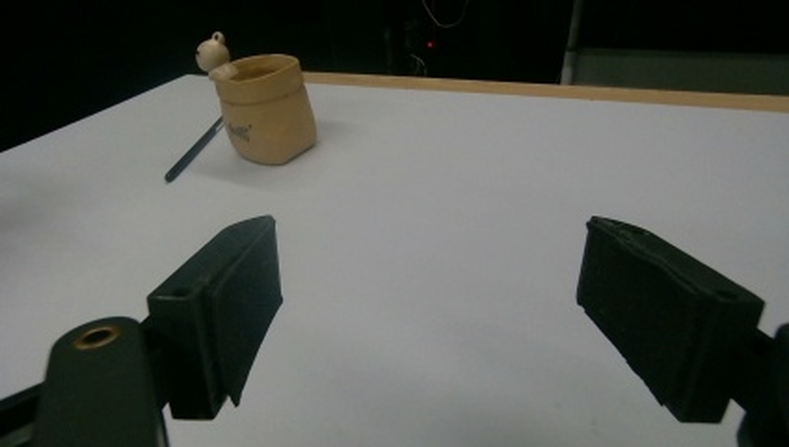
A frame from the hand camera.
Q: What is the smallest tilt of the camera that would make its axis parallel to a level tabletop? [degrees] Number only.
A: 37
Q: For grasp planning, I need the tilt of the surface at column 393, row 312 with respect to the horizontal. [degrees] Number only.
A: 0
